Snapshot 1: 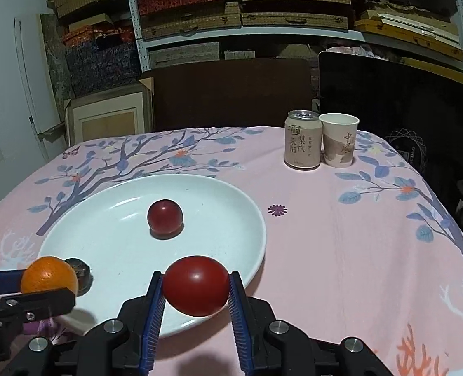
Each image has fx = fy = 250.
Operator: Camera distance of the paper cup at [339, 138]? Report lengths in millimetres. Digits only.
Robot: 395
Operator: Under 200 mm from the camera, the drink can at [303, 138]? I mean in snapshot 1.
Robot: nope
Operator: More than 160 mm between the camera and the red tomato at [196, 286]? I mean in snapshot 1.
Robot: nope
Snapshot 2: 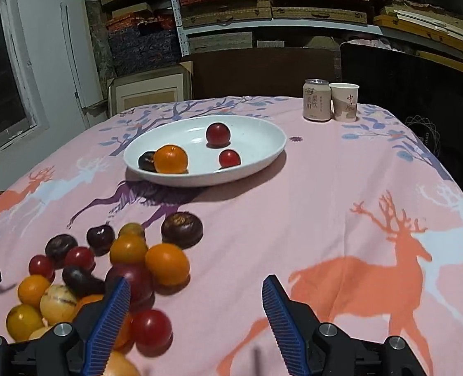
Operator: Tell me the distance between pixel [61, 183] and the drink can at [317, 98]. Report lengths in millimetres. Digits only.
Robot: 541
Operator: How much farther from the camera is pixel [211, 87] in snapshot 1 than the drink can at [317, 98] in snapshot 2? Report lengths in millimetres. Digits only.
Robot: 726
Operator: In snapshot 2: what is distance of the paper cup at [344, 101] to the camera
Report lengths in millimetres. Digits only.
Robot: 507
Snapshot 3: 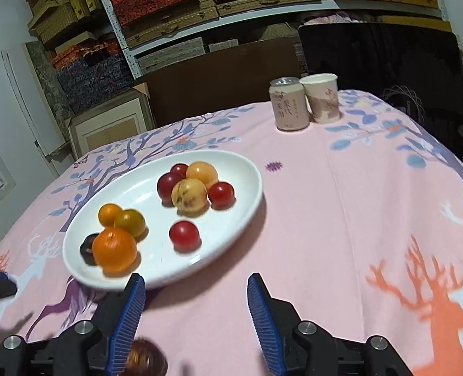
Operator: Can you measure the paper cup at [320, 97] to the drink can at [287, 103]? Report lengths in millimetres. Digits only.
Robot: 65
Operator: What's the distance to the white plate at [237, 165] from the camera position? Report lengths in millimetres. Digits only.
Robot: 333
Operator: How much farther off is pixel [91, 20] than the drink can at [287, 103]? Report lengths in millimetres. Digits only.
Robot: 808
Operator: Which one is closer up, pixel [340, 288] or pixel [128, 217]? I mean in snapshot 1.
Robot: pixel [340, 288]
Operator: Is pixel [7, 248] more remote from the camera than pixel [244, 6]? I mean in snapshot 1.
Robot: nope
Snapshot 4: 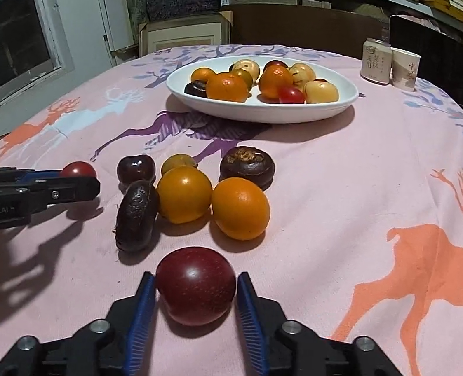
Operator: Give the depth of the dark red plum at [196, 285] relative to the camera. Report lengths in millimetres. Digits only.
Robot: 102
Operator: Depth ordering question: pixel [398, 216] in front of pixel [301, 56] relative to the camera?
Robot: yep
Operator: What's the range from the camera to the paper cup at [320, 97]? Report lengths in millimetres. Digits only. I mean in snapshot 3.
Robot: 419
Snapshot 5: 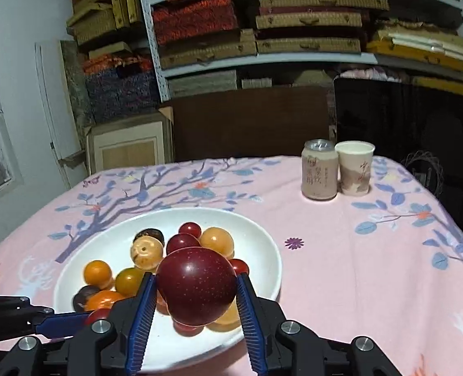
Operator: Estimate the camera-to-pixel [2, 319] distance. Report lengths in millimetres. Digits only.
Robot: 95
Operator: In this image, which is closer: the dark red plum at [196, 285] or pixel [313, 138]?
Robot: dark red plum at [196, 285]
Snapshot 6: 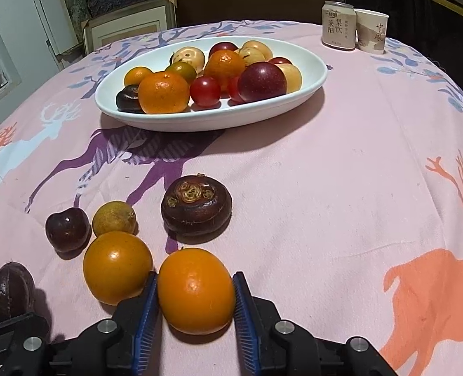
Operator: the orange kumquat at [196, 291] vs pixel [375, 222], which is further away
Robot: pixel [375, 222]
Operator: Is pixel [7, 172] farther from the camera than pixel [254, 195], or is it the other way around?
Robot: pixel [7, 172]
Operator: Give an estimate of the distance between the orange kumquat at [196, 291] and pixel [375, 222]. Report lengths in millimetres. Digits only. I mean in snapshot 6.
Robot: 116
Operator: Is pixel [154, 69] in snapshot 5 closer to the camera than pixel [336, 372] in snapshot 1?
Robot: nope
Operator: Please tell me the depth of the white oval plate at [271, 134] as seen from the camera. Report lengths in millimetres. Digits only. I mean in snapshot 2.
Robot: 422
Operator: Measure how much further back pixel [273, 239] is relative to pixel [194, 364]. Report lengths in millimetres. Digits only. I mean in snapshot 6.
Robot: 44
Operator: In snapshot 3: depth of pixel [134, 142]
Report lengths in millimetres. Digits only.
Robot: 622
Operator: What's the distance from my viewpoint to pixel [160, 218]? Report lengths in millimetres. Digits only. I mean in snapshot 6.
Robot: 160
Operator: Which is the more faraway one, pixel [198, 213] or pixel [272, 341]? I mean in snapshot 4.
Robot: pixel [198, 213]
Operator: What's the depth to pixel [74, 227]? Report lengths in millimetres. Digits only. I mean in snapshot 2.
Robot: 280
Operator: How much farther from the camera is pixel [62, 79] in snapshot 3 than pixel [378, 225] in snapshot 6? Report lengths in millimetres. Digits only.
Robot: 1235
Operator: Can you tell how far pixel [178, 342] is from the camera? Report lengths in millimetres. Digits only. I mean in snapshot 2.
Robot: 154
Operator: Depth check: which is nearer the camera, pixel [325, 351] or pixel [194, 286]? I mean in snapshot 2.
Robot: pixel [325, 351]
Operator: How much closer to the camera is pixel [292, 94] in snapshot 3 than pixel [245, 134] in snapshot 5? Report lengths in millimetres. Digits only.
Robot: 891
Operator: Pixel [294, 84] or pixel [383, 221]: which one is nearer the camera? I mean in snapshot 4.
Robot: pixel [383, 221]
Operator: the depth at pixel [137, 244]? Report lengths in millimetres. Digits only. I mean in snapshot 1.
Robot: 278
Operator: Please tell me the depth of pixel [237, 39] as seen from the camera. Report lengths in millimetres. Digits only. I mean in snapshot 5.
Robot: 1131
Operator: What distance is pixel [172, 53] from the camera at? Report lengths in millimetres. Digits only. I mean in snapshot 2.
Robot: 1478
